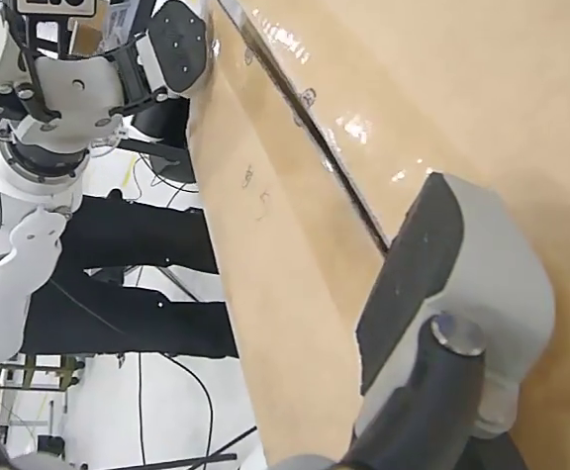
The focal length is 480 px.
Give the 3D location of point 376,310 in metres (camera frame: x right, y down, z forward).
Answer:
(0.016, 0.015, 0.097)

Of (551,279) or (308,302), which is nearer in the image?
(551,279)

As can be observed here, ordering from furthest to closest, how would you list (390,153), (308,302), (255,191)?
1. (255,191)
2. (308,302)
3. (390,153)

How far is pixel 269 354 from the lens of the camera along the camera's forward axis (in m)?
0.195

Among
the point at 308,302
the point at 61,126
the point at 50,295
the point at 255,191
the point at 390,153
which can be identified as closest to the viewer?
the point at 390,153

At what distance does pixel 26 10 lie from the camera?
0.927ft

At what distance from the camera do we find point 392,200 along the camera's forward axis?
5.67 inches

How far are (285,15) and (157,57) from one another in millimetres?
105

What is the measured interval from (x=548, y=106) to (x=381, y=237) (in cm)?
5.8

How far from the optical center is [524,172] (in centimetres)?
11.4

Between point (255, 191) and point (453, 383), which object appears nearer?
point (453, 383)

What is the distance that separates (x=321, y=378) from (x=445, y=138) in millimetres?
87

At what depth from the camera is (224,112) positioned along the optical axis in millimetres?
263

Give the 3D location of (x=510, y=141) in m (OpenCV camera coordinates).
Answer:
(0.051, -0.021, 0.118)

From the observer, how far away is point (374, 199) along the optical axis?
0.491 feet

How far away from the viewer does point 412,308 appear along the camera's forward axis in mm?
87

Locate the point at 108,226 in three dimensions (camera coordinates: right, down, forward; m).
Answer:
(-0.359, -0.002, 0.934)

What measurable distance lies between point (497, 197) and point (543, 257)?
21mm

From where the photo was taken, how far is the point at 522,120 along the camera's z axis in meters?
0.116

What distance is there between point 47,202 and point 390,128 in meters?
0.330

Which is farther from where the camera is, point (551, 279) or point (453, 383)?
point (551, 279)

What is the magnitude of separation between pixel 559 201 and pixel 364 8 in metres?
0.095

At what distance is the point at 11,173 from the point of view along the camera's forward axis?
13.36 inches
